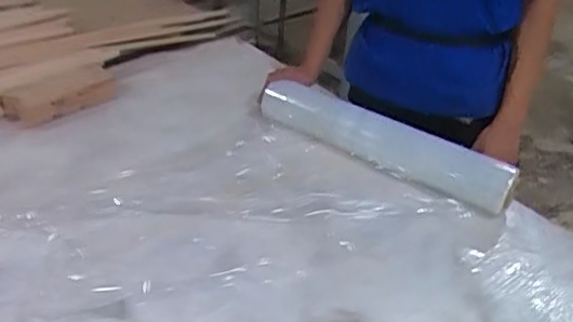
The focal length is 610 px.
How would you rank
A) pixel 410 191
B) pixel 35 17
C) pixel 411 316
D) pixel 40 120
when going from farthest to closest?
pixel 35 17 > pixel 40 120 > pixel 410 191 > pixel 411 316

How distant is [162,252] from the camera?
0.917m

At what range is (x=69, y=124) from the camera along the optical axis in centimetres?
117.9

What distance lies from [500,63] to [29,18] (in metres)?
1.048

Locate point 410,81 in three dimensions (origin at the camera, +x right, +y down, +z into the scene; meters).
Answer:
(0.281, -0.180, 1.376)

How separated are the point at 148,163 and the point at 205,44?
659 millimetres

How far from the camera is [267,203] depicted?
1037 millimetres

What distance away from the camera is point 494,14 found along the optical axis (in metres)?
1.155

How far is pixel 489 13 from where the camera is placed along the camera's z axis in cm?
116.2

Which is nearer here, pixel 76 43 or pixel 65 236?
pixel 65 236

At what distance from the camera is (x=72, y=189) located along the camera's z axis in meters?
1.019

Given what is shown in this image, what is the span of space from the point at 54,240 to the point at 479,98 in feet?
2.728

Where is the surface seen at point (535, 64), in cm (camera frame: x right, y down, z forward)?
(48.4, -18.8, 117.7)

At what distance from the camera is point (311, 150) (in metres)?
1.163

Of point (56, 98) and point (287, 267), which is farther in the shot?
point (56, 98)

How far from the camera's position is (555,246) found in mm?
1008

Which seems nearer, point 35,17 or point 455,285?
point 455,285

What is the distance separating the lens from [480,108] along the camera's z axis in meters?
1.220

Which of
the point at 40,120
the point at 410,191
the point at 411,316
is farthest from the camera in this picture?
the point at 40,120

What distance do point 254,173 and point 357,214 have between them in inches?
9.17

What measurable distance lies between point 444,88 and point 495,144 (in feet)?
0.508

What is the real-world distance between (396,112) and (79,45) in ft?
2.405

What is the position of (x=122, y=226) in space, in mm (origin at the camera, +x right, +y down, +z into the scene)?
(-259, 103, 957)
